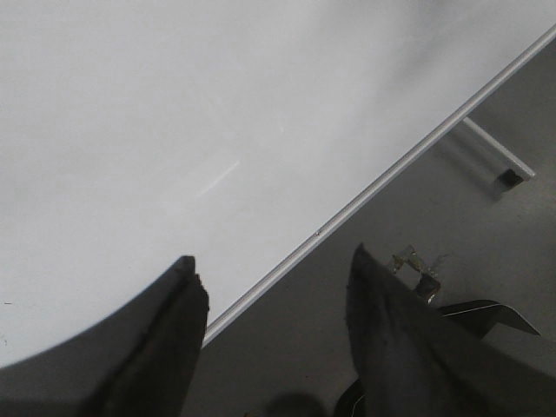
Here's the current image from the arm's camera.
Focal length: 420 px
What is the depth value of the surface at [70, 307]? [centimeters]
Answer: 33.5 cm
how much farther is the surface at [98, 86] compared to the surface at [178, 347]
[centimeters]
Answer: 18.5 cm
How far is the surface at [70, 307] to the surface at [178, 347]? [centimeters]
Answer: 28.2 cm
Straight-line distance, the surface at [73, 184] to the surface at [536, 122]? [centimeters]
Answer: 136.9 cm
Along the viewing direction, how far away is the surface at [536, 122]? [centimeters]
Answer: 129.4 cm
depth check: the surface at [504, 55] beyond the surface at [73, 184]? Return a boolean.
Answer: true
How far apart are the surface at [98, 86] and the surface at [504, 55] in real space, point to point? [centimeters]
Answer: 44.6 cm
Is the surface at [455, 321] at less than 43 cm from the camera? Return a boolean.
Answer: false
